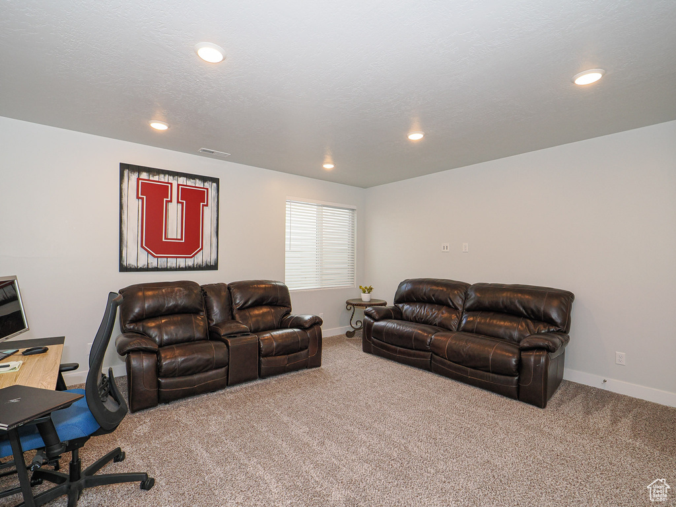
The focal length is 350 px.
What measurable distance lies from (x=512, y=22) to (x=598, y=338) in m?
3.31

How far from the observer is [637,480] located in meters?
2.10

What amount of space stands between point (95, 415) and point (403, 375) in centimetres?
300

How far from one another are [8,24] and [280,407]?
315 centimetres

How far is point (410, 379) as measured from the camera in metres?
3.82

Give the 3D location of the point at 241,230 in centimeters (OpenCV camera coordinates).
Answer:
(-133, -32, 476)

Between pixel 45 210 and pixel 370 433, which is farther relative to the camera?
pixel 45 210

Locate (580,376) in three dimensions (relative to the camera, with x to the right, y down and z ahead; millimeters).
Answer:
(2618, 1329, 3725)

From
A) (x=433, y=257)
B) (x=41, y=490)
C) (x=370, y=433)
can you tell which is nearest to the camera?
(x=41, y=490)

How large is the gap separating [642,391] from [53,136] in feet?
20.6

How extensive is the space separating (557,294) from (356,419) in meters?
2.47

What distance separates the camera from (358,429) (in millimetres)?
2709

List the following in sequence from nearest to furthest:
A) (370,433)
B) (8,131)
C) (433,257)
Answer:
1. (370,433)
2. (8,131)
3. (433,257)

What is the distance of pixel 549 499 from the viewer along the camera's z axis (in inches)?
76.4

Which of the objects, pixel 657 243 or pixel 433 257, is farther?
pixel 433 257

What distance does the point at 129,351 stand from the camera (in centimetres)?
300

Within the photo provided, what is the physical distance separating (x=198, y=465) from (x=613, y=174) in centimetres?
448

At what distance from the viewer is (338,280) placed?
237 inches

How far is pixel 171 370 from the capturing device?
3.12m

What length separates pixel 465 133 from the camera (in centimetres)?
346

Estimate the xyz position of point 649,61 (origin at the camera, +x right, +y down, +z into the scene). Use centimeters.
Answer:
(196, -120, 217)

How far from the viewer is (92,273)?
12.1ft
